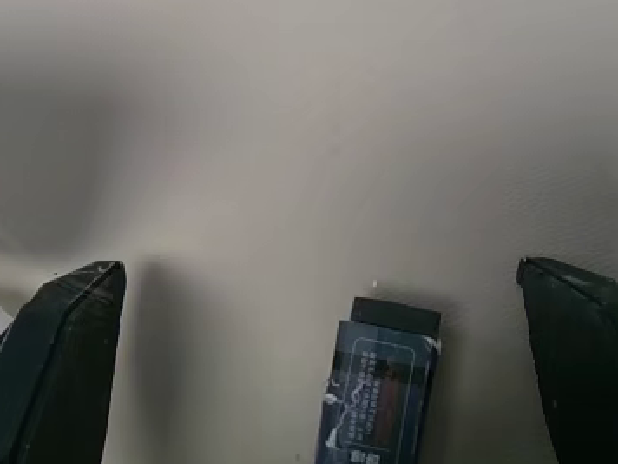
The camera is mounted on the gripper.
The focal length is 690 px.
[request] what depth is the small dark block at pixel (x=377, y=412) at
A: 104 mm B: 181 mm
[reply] A
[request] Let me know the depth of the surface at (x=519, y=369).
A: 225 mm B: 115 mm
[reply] B
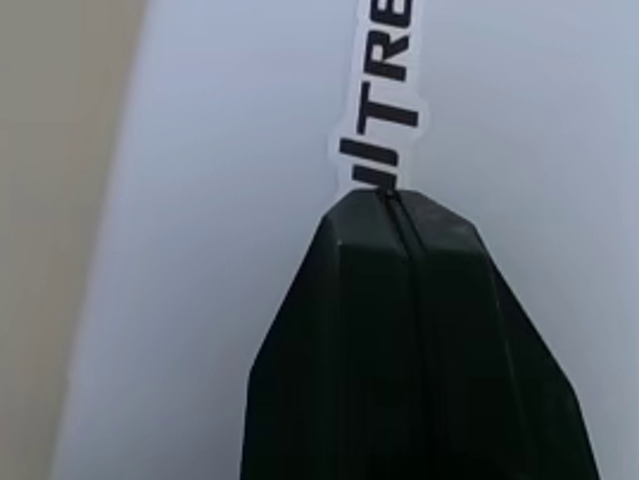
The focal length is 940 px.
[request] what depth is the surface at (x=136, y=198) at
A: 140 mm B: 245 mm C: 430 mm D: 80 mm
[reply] A
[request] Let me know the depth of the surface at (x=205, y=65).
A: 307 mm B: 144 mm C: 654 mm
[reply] B
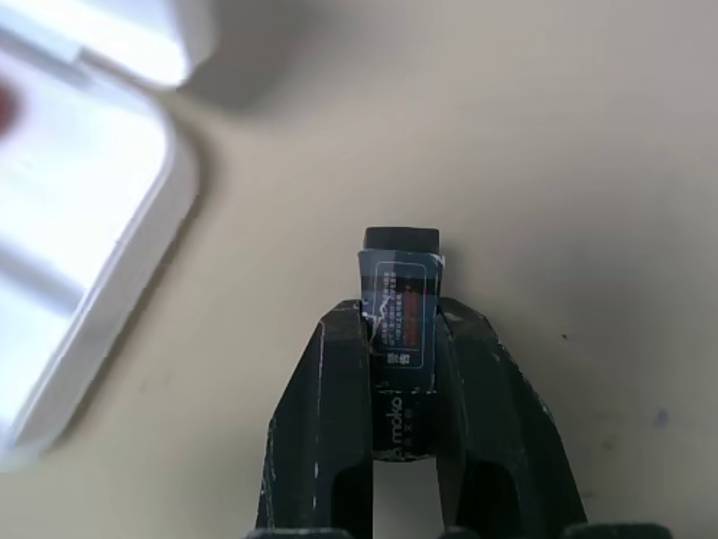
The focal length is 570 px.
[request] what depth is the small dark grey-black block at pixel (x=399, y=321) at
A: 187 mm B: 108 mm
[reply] B
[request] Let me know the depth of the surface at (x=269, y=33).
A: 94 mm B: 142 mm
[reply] B
